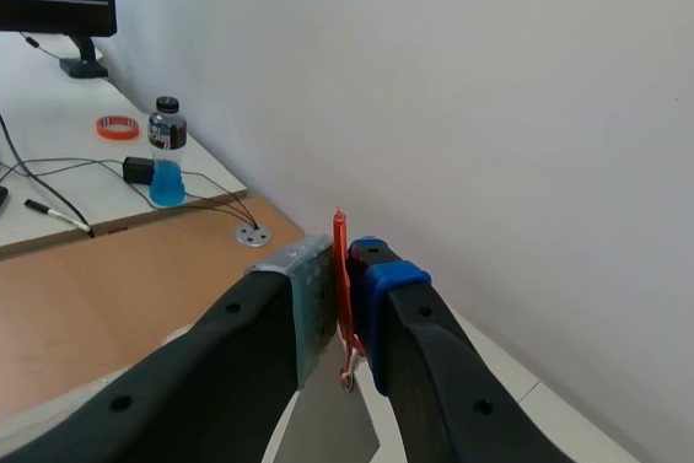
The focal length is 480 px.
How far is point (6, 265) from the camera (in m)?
0.78
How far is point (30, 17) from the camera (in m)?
1.05
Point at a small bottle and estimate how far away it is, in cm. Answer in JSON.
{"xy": [166, 123], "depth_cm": 89.9}
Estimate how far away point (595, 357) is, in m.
0.69
